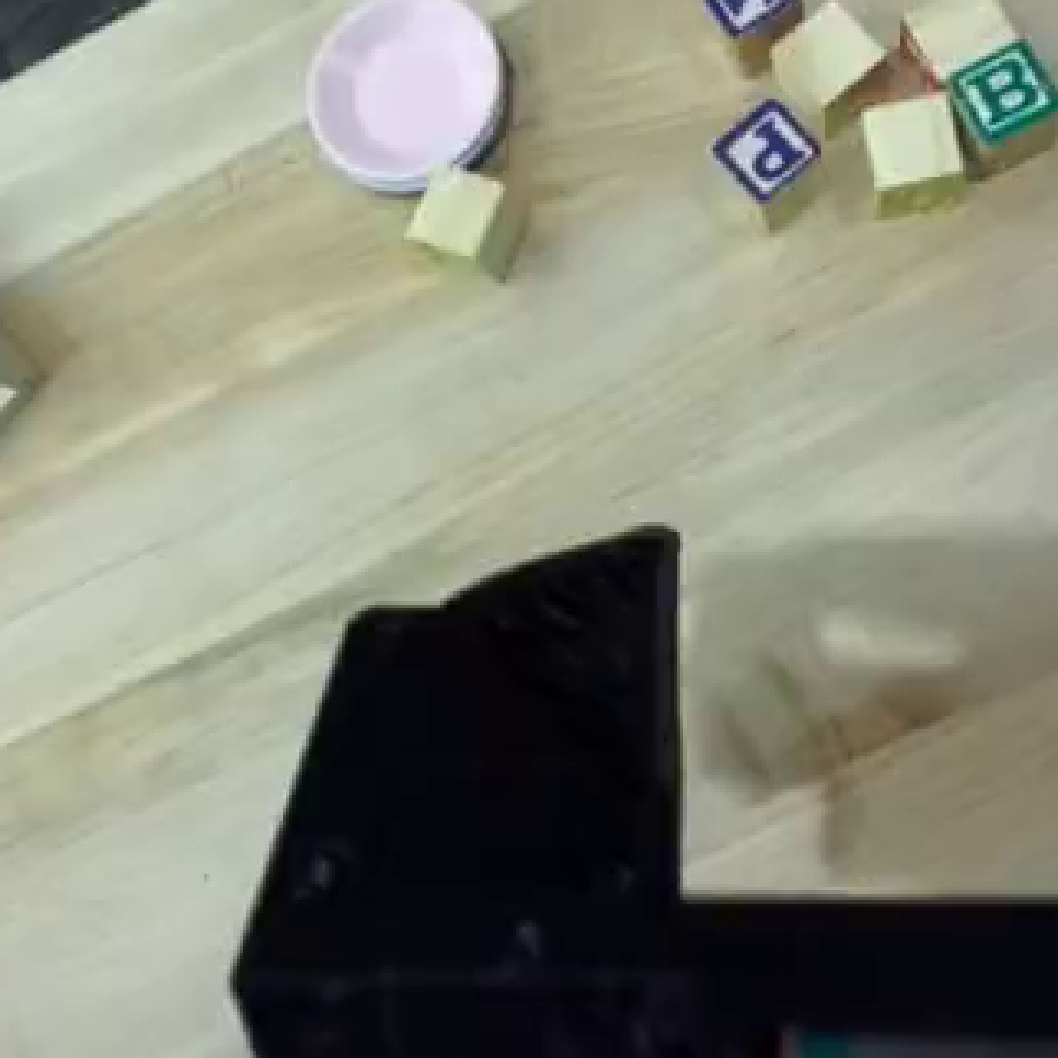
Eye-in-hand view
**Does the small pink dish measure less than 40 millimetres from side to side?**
no

